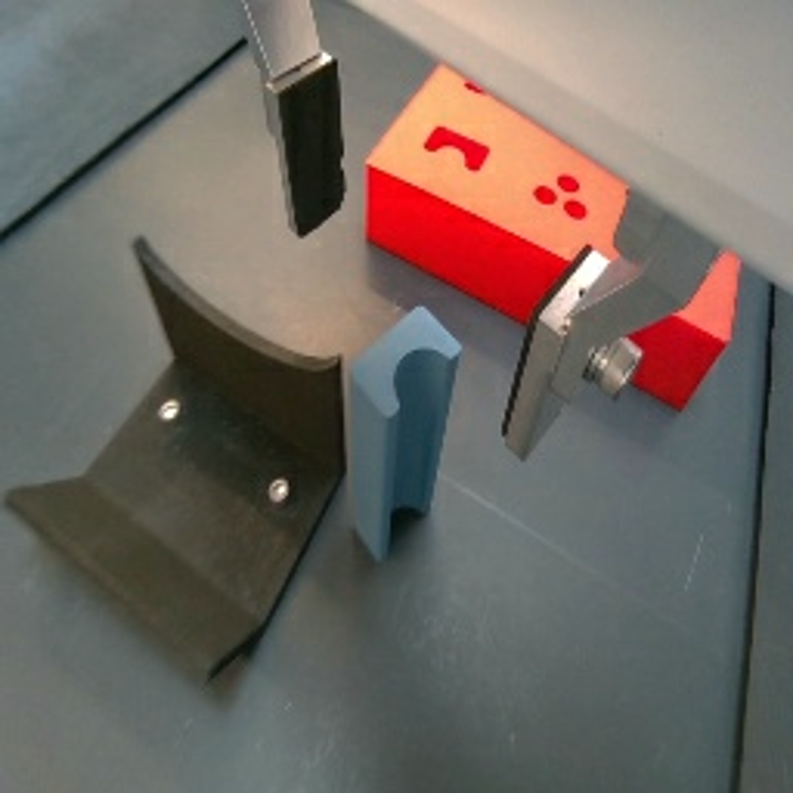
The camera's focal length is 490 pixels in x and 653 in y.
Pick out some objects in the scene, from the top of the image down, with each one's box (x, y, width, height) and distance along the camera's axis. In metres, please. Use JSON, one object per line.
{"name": "red box", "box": [366, 65, 374, 344], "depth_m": 0.308}
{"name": "black curved bracket", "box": [6, 239, 338, 439], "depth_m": 0.250}
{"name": "blue plastic block", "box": [350, 307, 112, 254], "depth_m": 0.196}

